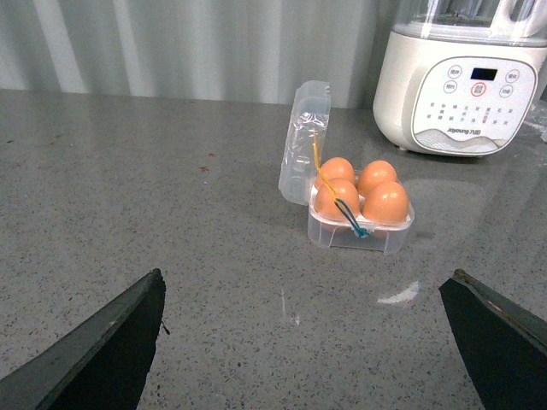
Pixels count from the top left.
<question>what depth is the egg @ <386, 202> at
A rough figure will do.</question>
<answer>0.31 meters</answer>
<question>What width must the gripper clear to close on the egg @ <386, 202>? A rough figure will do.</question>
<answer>0.04 meters</answer>
